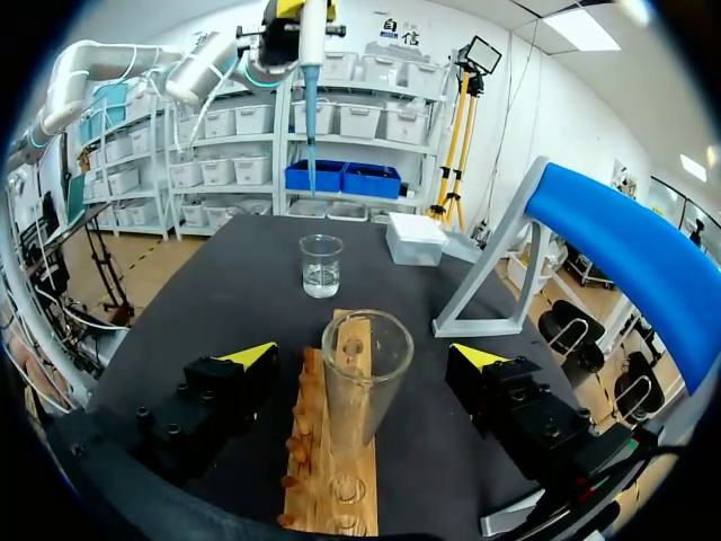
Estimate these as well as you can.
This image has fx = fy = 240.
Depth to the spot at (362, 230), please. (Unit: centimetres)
60.5 centimetres
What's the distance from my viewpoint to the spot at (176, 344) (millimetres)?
237 millimetres
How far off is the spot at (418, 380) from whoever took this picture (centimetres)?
25.9 centimetres
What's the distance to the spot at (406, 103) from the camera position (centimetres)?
163.4 centimetres
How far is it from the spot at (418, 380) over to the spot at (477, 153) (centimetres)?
240.2 centimetres
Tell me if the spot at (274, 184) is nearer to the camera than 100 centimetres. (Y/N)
N
